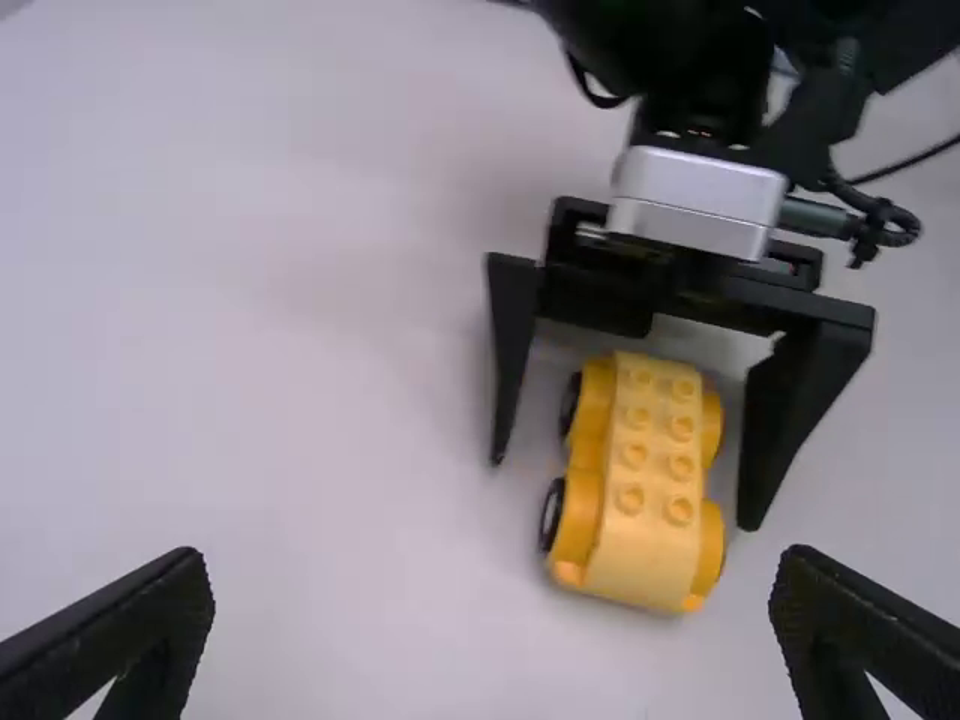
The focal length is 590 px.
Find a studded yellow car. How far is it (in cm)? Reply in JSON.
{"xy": [647, 473], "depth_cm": 19.7}
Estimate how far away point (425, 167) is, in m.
0.331
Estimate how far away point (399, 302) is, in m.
0.274
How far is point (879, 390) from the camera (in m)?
0.281
